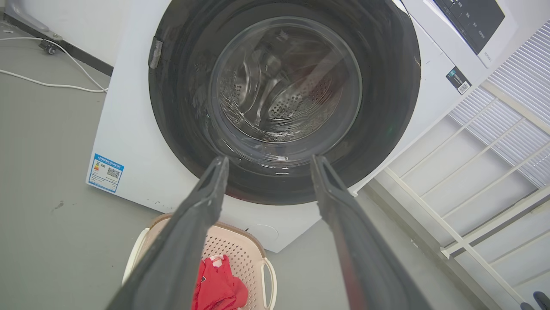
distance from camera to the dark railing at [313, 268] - not in view
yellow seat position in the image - not in view
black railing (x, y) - not in view
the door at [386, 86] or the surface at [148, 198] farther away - the surface at [148, 198]
